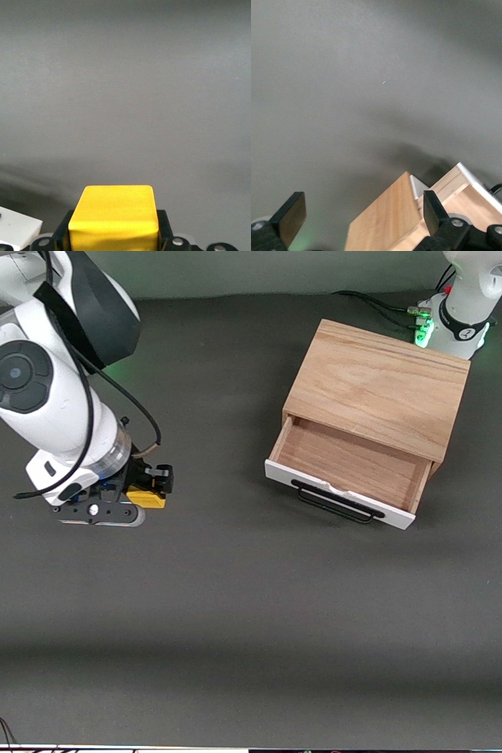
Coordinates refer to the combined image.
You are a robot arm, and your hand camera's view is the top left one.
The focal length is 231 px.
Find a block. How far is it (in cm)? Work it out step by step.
Position in the image: (114, 232)
Edges: (69, 235), (160, 235)
Size in the image = 160 - 69 = 91 px
True size ≈ 4.8 cm
Distance from the camera = focal length · true size / size in the image = 231 · 4.8 / 91 = 12.2 cm
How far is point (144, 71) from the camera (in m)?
0.459
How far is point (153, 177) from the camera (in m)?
0.504
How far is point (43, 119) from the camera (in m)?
0.493
